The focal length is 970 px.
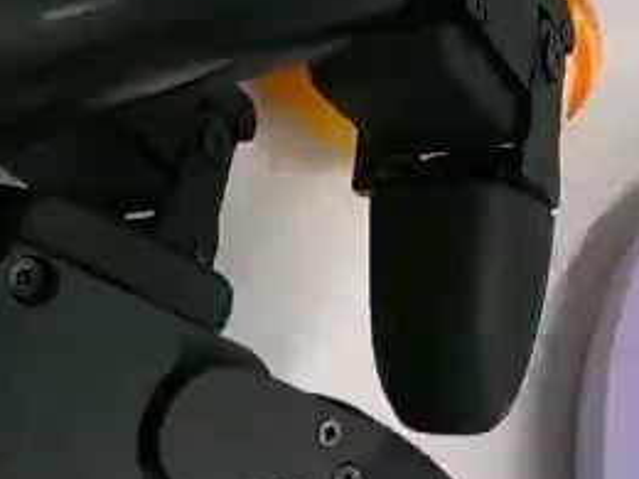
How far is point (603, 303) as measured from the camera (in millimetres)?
257

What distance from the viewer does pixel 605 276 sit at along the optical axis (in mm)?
260

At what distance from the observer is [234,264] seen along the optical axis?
20.5 centimetres

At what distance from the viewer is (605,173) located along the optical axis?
0.878ft

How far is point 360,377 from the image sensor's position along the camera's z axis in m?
0.22

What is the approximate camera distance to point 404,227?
0.446ft

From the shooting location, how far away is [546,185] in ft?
0.44

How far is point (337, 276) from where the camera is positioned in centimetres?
21.8

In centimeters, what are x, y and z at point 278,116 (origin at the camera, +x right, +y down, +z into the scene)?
(-0.9, -2.7, 21.7)

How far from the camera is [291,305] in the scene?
210 millimetres

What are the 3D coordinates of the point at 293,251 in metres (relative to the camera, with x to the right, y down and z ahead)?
(-0.005, 0.003, 0.213)
